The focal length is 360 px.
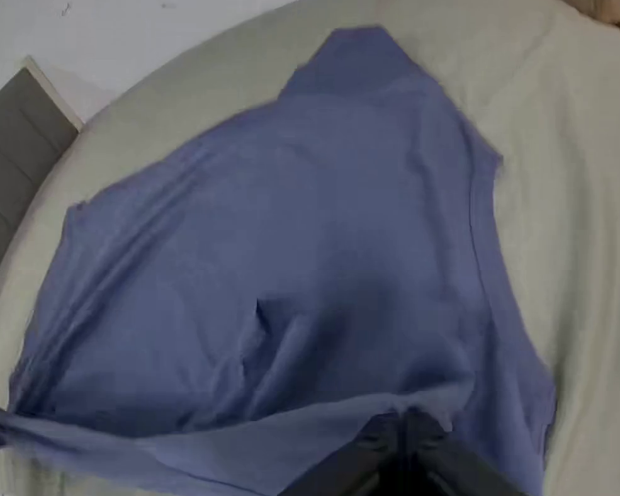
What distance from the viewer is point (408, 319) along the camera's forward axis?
21.3 cm

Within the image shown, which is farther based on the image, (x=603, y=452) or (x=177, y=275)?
(x=177, y=275)

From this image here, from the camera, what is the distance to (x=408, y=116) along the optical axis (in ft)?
1.075

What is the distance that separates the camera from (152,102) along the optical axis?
0.796m

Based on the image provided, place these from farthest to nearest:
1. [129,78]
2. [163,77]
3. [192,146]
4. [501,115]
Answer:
[129,78]
[163,77]
[192,146]
[501,115]

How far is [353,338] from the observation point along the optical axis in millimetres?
225

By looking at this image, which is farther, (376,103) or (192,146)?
(192,146)

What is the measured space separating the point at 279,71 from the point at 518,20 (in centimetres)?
37.9

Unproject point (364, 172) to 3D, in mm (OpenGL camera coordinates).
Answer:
(46, 67, -308)

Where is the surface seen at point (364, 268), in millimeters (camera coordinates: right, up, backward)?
(39, -14, -252)

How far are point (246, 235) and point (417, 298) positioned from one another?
0.563ft

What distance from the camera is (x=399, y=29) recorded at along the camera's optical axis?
1.587ft

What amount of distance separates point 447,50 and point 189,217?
0.375 meters

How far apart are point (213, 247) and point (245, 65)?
18.36 inches

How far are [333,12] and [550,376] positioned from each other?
77.5cm

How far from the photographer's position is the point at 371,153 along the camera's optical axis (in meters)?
0.318

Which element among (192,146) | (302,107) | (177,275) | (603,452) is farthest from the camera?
(192,146)

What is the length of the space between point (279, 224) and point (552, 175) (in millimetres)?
233

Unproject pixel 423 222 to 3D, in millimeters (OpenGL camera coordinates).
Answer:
(83, 20, -254)

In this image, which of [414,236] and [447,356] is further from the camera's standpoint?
[414,236]

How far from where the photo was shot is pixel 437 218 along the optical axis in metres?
0.251

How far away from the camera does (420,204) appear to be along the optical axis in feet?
0.870

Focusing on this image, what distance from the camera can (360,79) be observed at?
392mm
